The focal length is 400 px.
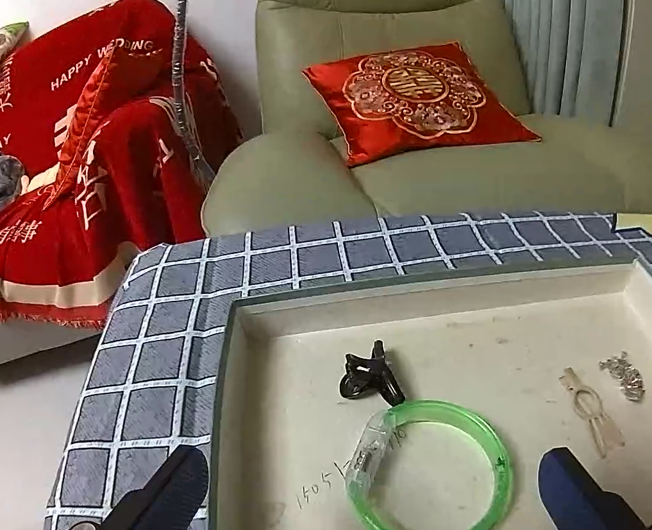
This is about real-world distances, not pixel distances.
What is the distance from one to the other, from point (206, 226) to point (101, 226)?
0.286m

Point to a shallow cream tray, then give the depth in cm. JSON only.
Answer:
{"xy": [496, 294], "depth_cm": 23.9}

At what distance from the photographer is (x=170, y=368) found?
0.781 ft

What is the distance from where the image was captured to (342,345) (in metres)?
0.234

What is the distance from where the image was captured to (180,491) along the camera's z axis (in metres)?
0.086

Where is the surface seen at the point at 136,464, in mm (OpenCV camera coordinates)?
(-110, 104, 182)

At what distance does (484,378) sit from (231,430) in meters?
0.139

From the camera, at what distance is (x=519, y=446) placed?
0.537 ft

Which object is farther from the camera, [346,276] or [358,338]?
[346,276]

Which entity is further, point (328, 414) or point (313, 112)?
point (313, 112)

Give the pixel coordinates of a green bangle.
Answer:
[432,474]

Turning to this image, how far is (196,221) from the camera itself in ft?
2.390

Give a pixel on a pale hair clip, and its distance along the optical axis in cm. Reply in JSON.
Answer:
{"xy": [589, 413], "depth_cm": 17.0}

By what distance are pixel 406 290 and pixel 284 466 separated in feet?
0.402

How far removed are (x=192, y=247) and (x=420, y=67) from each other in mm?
729

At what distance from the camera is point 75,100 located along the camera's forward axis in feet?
3.456

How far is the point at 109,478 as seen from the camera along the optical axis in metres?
0.174

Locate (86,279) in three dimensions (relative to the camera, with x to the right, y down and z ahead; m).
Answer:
(-0.508, 0.008, 0.731)

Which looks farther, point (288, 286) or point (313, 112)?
point (313, 112)

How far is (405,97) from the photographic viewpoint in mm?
767
